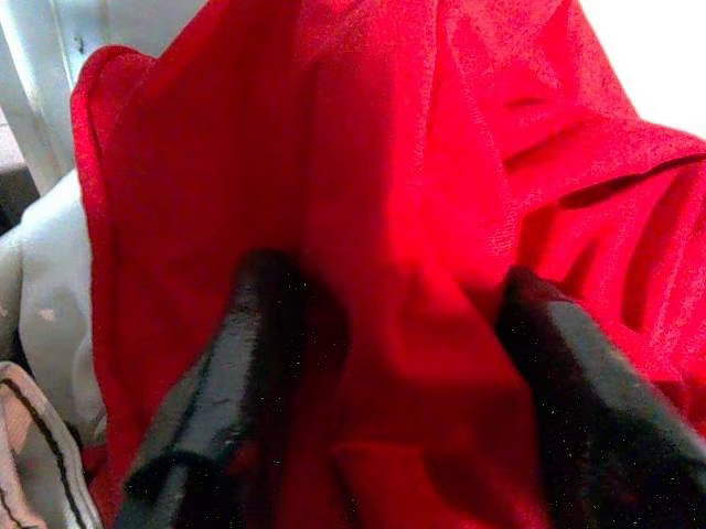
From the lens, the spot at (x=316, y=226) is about 8.0cm away.
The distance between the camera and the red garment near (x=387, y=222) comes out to 7.1cm.
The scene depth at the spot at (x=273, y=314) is 7.1cm.
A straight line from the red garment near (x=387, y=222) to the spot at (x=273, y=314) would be 2.3cm long.
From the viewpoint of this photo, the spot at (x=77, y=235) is 11.0cm away.
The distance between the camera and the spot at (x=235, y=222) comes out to 9.7cm.
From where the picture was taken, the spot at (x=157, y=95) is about 9.8cm away.
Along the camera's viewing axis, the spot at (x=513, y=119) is 10.2cm out.
